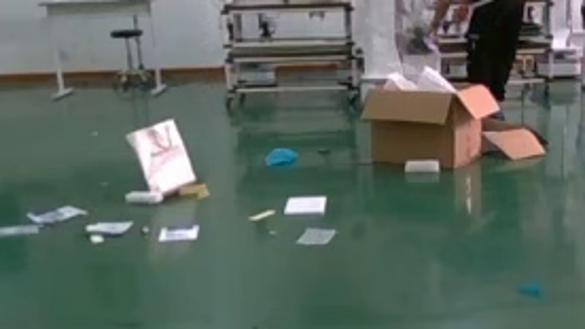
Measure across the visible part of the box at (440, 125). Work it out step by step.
Physical size ≈ 57.2 cm
Opposite edges: (371, 124), (481, 126)
Size in the image = sqrt((481 - 371)^2 + (126 - 124)^2) = 110 px
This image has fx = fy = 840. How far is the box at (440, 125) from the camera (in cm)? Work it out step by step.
Depth = focal length * physical size / size in the image = 840 * 57.2 / 110 = 436.8 cm
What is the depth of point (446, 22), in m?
4.888
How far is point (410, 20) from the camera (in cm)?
467.3
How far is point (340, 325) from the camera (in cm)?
253.1
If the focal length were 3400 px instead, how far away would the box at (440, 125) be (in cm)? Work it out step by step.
Depth = focal length * physical size / size in the image = 3400 * 57.2 / 110 = 1768.0 cm
